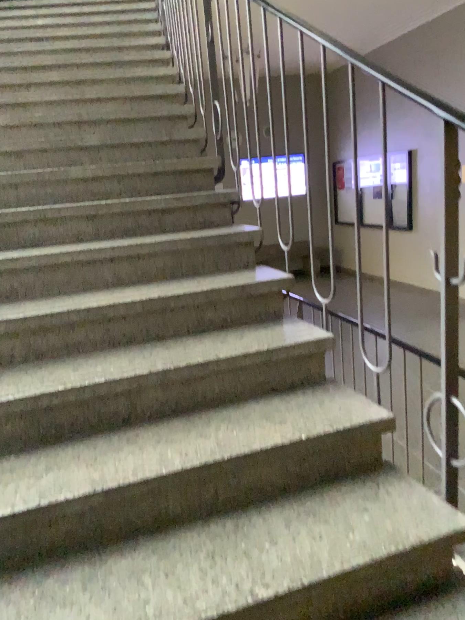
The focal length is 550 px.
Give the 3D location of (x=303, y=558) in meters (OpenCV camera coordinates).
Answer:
(0.16, 0.56, 1.23)

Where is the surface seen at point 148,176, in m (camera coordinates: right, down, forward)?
(-0.41, -0.66, 2.69)

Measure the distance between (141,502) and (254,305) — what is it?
33.3 inches

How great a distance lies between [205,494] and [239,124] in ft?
5.28

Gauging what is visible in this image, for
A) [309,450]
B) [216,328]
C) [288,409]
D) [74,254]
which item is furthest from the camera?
[74,254]

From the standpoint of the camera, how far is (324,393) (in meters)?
1.76

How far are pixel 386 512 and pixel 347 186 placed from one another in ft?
2.94

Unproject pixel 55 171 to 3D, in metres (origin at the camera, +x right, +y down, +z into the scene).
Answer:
(-0.88, -0.69, 2.72)

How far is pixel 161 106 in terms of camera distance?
3.32 m

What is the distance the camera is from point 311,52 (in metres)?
1.76

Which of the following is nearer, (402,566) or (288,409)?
(402,566)

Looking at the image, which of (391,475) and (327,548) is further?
(391,475)

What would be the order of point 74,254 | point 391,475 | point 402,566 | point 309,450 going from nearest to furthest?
point 402,566, point 309,450, point 391,475, point 74,254

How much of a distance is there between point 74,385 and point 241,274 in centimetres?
84

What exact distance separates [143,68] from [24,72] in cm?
80

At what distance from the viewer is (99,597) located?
1.16 m

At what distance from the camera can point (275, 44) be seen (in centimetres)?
192

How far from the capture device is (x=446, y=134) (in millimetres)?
1207

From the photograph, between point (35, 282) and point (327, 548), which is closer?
point (327, 548)

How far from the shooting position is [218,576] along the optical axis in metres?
1.19

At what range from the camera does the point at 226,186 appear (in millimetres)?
2519

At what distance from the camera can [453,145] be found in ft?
3.98

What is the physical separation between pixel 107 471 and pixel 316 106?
1225 millimetres
